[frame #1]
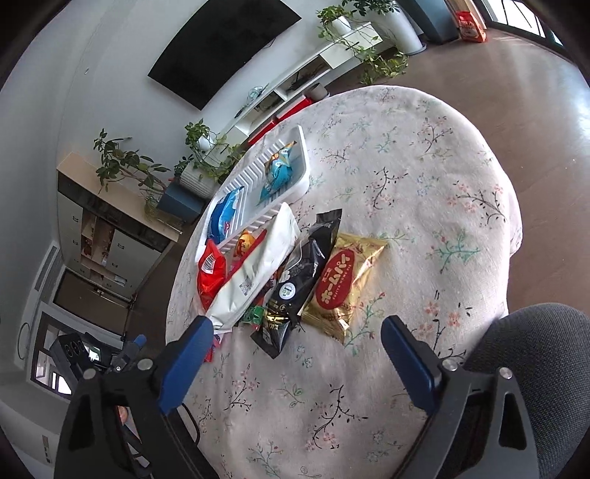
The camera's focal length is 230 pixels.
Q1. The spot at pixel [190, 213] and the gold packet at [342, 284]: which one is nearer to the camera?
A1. the gold packet at [342, 284]

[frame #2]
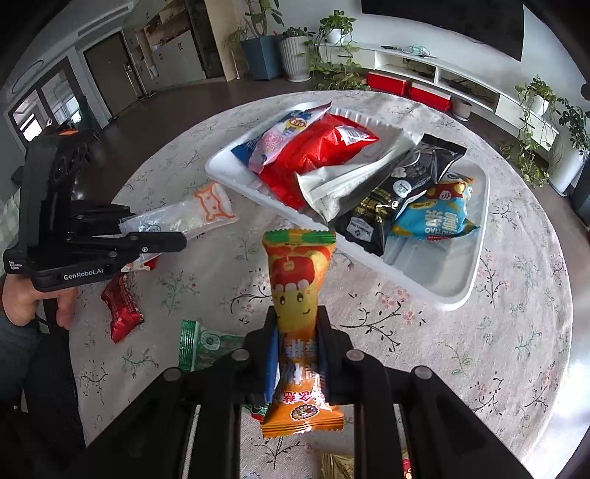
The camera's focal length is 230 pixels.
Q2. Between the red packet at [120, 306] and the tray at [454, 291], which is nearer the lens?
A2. the tray

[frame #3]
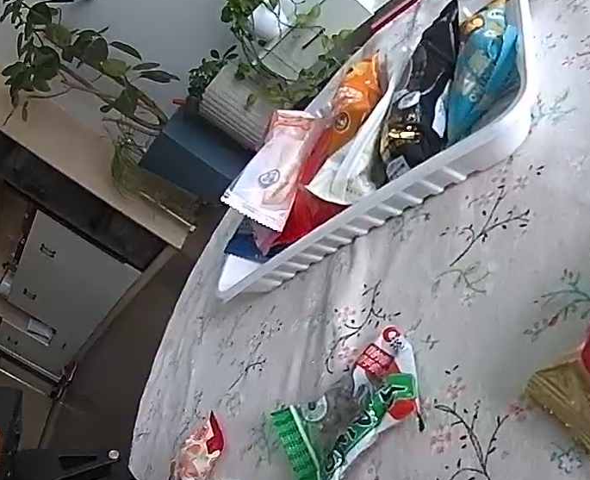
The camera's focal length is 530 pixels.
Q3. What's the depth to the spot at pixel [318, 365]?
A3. 0.28 m

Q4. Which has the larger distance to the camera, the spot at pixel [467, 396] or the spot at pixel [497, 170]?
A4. the spot at pixel [497, 170]

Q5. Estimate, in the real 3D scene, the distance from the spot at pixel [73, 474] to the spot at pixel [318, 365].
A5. 0.18 m

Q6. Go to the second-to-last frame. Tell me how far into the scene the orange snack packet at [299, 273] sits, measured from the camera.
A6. 0.11 m

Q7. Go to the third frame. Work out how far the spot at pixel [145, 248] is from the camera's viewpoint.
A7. 3.56 m

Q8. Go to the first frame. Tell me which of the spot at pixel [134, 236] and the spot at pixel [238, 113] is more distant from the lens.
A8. the spot at pixel [134, 236]

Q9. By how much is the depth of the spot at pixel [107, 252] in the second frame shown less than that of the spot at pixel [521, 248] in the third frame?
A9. 0.08 m

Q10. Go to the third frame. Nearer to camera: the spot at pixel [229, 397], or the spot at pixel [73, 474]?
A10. the spot at pixel [73, 474]

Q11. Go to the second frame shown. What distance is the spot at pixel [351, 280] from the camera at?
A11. 0.17 m

